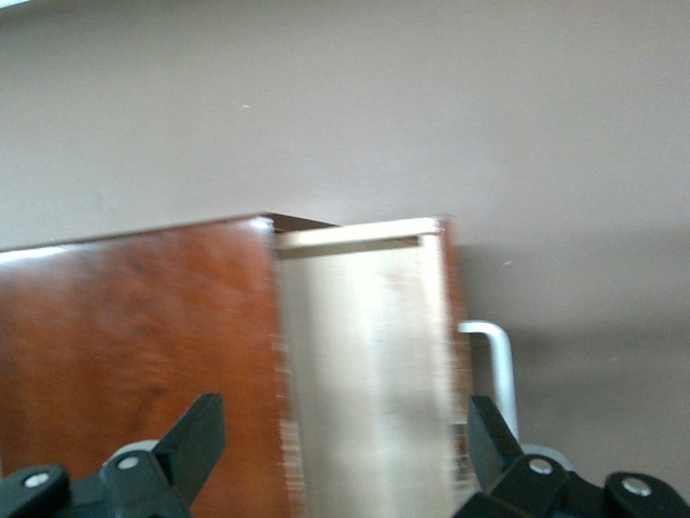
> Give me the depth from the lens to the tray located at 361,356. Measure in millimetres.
344
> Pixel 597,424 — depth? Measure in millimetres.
432
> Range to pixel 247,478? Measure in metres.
0.293
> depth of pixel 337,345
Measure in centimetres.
33.7
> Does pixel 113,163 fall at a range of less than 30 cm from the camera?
Nope.
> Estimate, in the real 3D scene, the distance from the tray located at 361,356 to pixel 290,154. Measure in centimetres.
26.5
